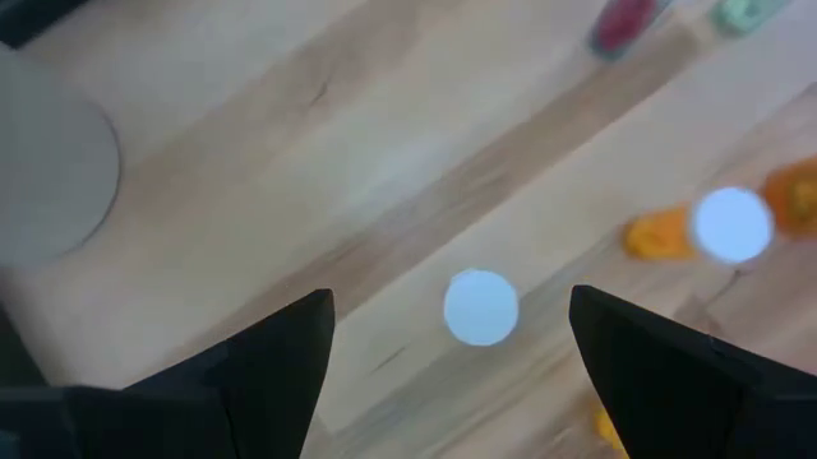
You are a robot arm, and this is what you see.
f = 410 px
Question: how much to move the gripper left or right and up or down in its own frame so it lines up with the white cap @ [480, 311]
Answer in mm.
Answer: Shift 16 mm to the right and 26 mm down.

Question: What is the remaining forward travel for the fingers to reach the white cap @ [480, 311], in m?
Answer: Approximately 0.042 m.

